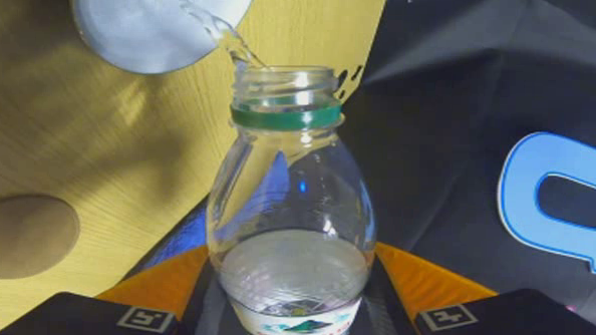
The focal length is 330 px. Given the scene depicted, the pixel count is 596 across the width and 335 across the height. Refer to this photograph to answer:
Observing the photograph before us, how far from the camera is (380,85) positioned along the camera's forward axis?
602 millimetres

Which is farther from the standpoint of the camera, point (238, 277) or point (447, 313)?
point (238, 277)

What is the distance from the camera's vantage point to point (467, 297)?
0.281 ft

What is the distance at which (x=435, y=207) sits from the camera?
505 mm

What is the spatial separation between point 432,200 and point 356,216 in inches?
18.17

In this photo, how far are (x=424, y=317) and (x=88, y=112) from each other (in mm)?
201

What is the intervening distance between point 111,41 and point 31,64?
0.064m

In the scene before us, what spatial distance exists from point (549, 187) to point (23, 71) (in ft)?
2.098

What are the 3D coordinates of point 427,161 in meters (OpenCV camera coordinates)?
(0.226, -0.006, 0.525)

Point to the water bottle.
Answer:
(291, 211)

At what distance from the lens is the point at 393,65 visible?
0.601 m

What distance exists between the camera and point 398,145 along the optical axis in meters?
0.559

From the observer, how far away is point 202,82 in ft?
0.791

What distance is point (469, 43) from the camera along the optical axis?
520 mm

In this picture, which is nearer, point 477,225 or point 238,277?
point 238,277

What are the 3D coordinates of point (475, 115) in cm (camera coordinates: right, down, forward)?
(31.5, -9.5, 49.9)

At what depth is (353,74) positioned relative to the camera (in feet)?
2.008

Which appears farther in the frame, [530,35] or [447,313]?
[530,35]
